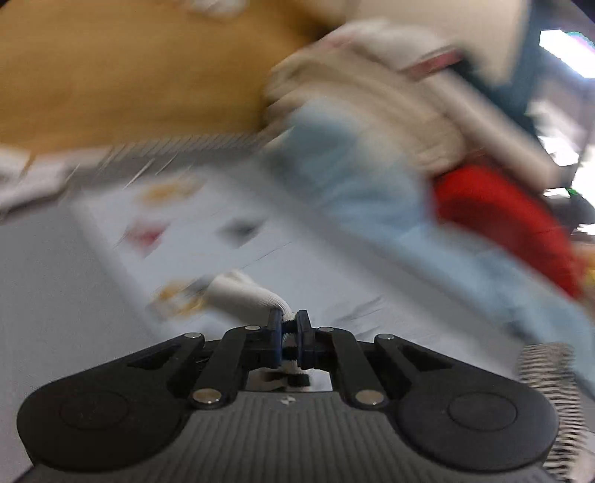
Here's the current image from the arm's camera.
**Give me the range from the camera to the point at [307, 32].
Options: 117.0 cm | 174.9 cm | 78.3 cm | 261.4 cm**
78.3 cm

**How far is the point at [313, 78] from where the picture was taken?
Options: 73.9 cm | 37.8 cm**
73.9 cm

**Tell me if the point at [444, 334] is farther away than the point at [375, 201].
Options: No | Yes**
No

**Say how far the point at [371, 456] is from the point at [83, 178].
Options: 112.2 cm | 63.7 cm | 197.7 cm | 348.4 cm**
63.7 cm

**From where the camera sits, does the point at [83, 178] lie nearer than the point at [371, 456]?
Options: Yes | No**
No

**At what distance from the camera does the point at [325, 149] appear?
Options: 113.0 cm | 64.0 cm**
64.0 cm

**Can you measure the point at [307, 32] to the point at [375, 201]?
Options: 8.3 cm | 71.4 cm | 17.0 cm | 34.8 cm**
71.4 cm

